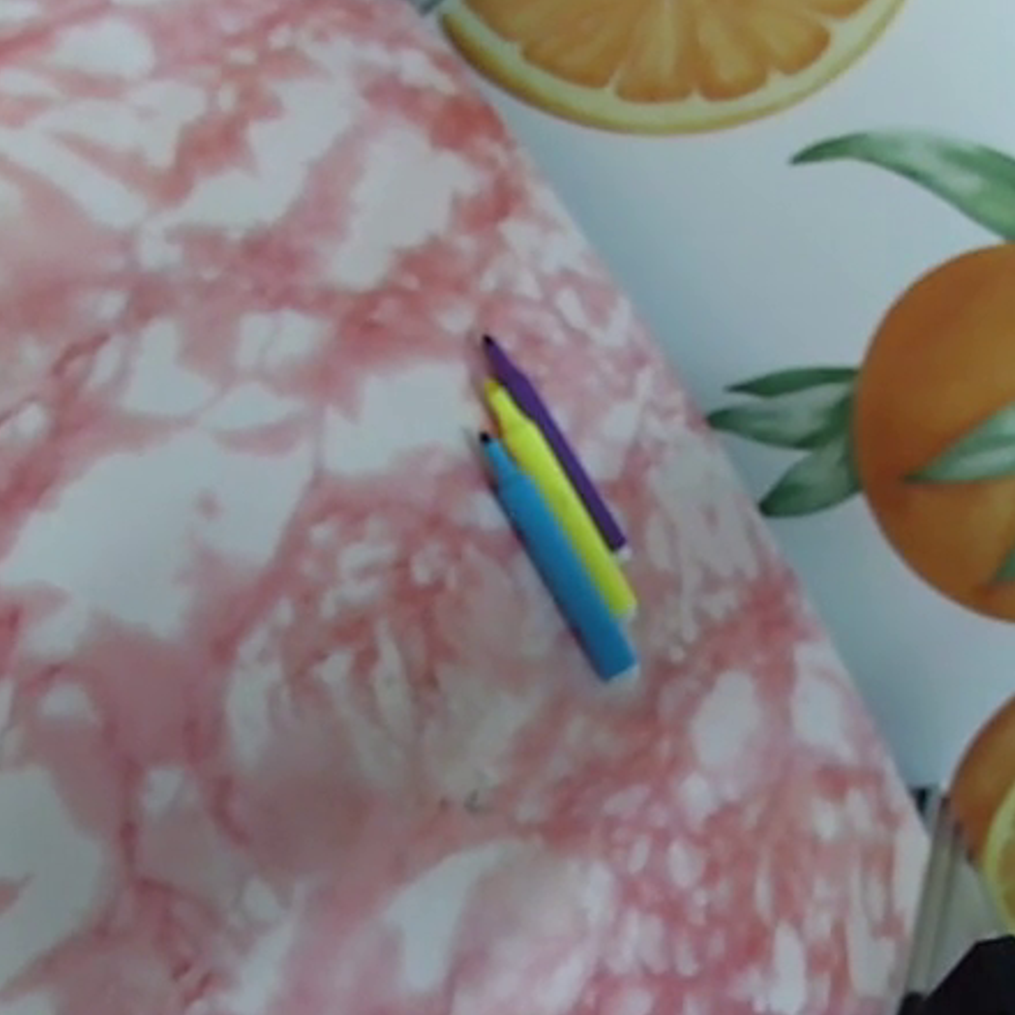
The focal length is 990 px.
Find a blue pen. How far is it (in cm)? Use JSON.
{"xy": [596, 628], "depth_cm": 41.3}
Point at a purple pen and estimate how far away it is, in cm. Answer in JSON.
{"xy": [501, 361], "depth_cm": 43.4}
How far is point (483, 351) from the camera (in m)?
0.442
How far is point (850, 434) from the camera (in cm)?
62.4
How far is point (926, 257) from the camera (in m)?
0.541
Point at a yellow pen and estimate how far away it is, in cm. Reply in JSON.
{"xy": [527, 444], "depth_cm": 42.1}
